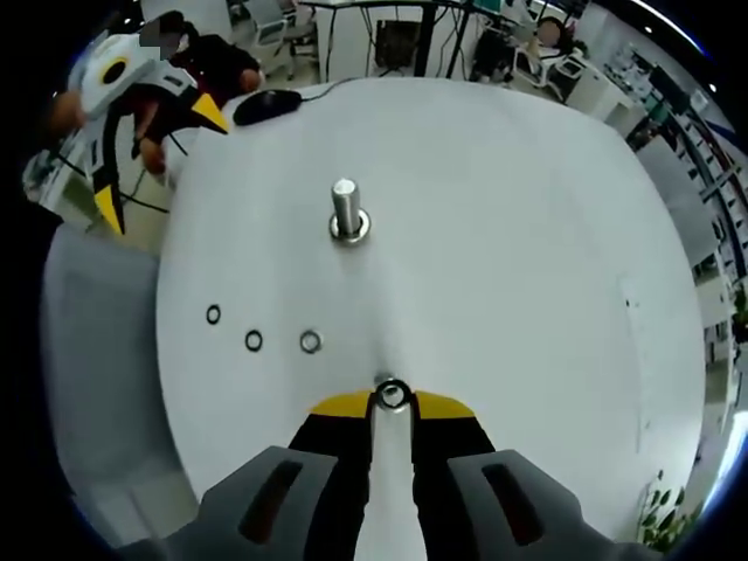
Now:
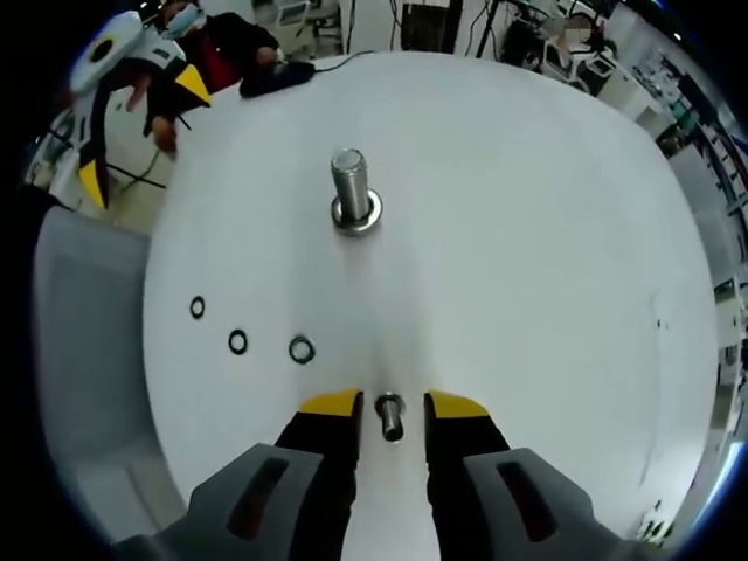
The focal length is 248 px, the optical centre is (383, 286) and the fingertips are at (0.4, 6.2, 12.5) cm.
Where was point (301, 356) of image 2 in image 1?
[310, 347]
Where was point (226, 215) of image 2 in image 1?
[234, 234]
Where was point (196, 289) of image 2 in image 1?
[212, 298]
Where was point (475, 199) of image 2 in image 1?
[448, 209]
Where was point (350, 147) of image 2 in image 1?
[345, 177]
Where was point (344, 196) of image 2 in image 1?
[340, 215]
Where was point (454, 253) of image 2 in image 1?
[432, 256]
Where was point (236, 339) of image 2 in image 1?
[252, 338]
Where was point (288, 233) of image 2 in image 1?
[291, 247]
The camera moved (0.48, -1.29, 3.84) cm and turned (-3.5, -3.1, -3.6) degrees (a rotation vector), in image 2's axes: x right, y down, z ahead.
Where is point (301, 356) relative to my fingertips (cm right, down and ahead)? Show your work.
Same point in image 1: (310, 347)
Lens distortion: small
With the camera's turn undone = (310, 347) rotated by (3.5, 3.1, 3.6) degrees = (322, 326)
Parallax in y = 326 - 356 = -30 px
Pixels from centre = 326 - 286 = 40 px
Depth = (focal length * move down - pixels from centre * move ahead) / parallax = (248 * (-1.29) - 40 * 3.84) / (-30) = (-319.92 - 153.6) / (-30) = -473.52 / (-30) = 15.8 cm
Right of the camera ~ -5.6 cm
Down from the camera ~ 4.8 cm
Offset = (right, down, depth) - fingertips = (-5.6, 4.8, 15.8) - (0.4, 6.2, 12.5) = (-6.0, -1.4, 3.3) cm
Is that point where the fingertips would close? no
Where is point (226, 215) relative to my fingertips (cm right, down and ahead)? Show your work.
Same point in image 1: (234, 234)
Lens distortion: too large to triangulate
Depth ~ 18.5 cm
Right of the camera ~ -14.1 cm
Down from the camera ~ -6.4 cm
Offset = (right, down, depth) - fingertips = (-14.1, -6.4, 18.5) - (0.4, 6.2, 12.5) = (-14.5, -12.6, 6.0) cm
Is that point where the fingertips would close? no
